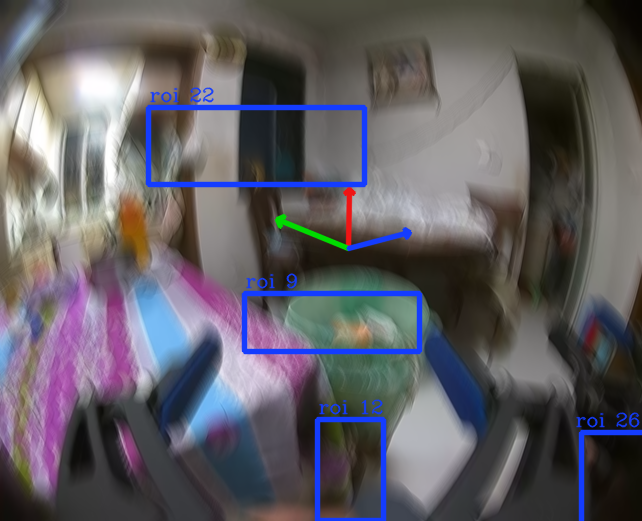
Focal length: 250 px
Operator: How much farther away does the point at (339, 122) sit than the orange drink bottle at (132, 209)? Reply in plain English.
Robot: The point at (339, 122) sits 156.3 cm further back.
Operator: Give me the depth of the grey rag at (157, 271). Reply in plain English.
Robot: About 47.9 cm from the camera.
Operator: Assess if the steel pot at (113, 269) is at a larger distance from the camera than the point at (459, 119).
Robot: Nope
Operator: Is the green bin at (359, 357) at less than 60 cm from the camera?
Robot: Yep
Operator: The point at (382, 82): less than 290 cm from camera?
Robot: Yep
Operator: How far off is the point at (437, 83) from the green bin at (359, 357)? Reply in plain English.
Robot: Around 210.7 cm.
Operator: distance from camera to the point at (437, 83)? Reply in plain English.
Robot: That's 141.2 cm.
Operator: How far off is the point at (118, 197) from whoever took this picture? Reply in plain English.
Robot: About 50.3 cm from the camera.
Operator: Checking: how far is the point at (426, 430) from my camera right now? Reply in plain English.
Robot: I'd say 80.4 cm.
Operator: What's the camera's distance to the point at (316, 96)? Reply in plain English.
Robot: About 209.3 cm.
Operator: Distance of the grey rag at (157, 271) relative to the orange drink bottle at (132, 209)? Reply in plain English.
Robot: Straight line: 23.5 cm.
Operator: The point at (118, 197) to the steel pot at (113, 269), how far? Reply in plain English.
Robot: They're about 25.9 cm apart.
